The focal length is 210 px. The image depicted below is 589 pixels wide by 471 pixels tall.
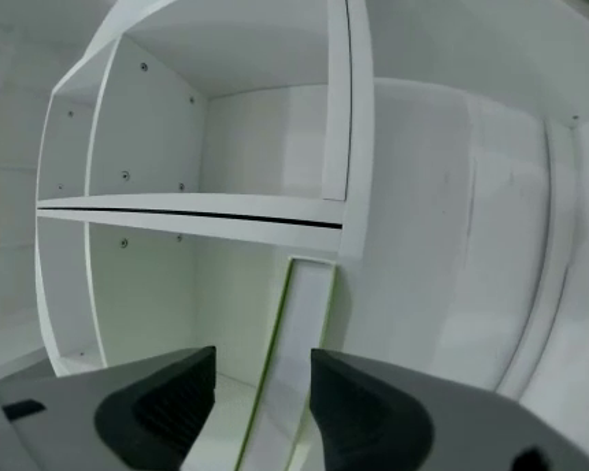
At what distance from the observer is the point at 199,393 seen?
0.219ft

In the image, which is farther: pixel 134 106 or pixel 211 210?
pixel 134 106

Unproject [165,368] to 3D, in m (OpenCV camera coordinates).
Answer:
(-0.045, 0.048, 0.056)

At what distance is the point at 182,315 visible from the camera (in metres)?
0.408

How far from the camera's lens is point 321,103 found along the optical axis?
0.357m

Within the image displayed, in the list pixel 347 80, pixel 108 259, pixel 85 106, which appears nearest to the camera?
pixel 347 80

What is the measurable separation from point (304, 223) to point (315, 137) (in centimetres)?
28.4

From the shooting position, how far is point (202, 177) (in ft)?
1.374

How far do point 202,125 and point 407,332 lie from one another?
0.592 meters

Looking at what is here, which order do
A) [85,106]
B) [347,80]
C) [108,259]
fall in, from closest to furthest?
[347,80] → [108,259] → [85,106]

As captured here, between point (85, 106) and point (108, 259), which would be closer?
point (108, 259)

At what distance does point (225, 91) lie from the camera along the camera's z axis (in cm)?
37.2

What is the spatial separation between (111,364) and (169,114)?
1.489 feet

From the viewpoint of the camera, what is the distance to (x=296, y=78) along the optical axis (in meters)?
0.339

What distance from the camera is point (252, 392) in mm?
404

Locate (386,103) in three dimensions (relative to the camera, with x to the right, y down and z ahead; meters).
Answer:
(0.174, -0.239, 0.339)

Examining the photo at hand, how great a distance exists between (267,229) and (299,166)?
0.263 meters

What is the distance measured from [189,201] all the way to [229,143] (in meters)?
0.298

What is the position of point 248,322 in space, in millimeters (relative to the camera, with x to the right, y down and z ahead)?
(-95, 188, 415)

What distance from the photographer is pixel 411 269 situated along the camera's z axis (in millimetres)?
346

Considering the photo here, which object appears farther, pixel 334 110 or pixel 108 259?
pixel 108 259

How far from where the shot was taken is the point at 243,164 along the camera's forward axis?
0.397m

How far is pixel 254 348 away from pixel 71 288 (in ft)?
1.711
